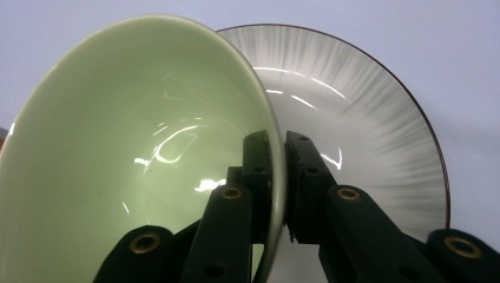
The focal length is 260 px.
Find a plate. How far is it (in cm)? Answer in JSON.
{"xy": [342, 103], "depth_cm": 15.1}
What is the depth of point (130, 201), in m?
0.170
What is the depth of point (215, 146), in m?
0.167
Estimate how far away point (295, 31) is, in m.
0.154
